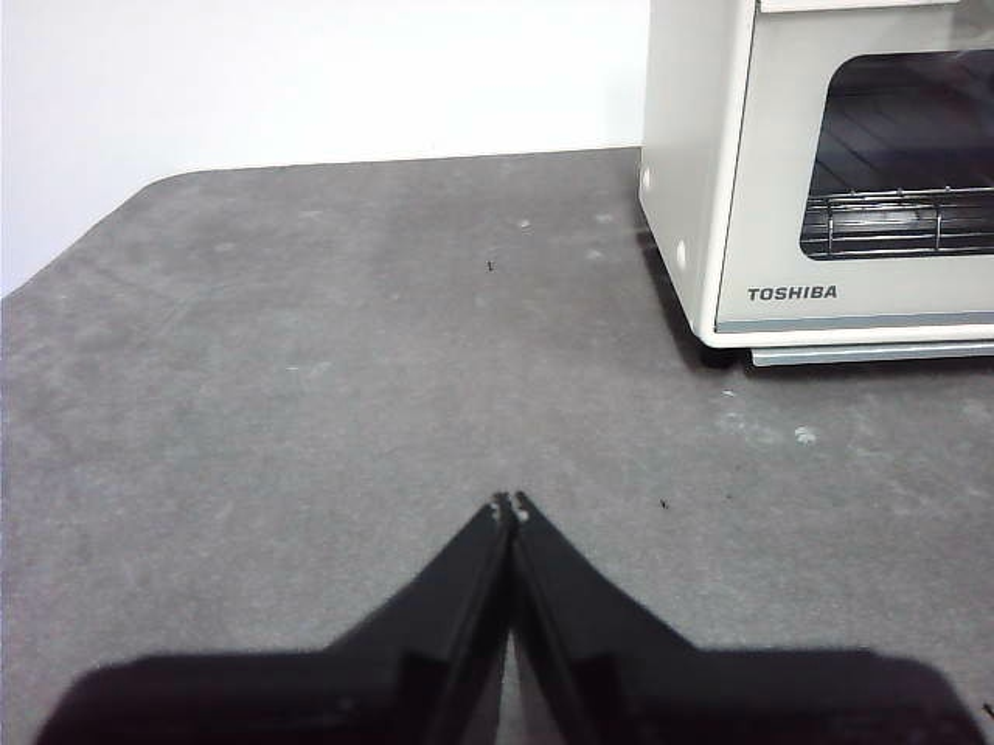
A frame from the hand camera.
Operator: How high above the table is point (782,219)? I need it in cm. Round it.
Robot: About 9 centimetres
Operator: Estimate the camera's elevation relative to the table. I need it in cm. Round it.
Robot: About 21 centimetres
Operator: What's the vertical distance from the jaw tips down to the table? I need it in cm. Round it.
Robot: About 12 centimetres
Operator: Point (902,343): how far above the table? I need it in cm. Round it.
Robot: About 2 centimetres
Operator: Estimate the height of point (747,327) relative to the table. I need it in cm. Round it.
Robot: About 3 centimetres
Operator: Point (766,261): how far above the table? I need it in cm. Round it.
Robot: About 7 centimetres
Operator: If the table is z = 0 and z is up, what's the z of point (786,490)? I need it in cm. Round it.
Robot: About 0 centimetres
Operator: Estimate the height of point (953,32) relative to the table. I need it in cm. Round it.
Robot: About 16 centimetres
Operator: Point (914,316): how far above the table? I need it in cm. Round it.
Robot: About 4 centimetres
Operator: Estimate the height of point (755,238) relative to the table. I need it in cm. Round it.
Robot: About 8 centimetres
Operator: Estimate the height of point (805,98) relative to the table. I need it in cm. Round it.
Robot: About 14 centimetres
